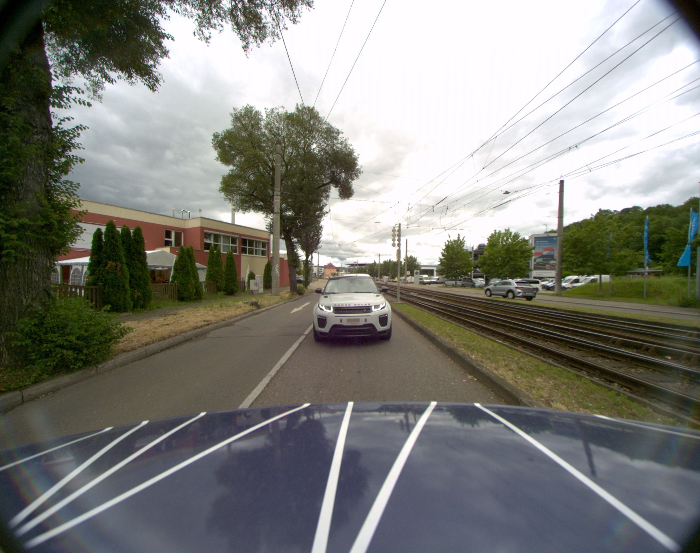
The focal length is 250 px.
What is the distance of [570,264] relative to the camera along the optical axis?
23.1 metres

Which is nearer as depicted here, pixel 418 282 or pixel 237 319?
pixel 237 319

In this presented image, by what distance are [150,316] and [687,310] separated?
28.8 m

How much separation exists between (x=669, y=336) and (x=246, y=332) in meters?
13.2

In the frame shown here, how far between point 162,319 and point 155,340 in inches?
160

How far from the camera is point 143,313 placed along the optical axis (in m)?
10.3

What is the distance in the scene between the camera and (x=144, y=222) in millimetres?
21314

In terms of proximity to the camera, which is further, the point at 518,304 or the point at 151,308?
the point at 518,304

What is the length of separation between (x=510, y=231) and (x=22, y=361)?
4001 cm

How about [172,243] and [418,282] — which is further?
[418,282]

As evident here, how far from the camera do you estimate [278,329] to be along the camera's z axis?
8188mm

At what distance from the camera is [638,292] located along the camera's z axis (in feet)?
70.0

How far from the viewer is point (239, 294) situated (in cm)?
1951

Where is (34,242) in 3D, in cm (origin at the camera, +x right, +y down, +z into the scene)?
(-466, -54, 361)

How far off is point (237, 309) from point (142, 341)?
520 cm

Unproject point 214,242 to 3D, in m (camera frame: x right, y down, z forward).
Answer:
(-13.78, -3.73, 24.76)

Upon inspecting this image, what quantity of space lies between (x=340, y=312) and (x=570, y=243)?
26696 mm

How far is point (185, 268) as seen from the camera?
13.3 m

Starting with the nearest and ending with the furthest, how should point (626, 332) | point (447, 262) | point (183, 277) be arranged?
1. point (626, 332)
2. point (183, 277)
3. point (447, 262)

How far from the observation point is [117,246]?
9657mm

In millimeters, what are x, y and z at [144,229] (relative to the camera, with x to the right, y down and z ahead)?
(-17961, -4340, 21333)

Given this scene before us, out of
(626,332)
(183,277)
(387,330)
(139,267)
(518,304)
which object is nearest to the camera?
(387,330)

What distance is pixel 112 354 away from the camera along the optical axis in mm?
4612
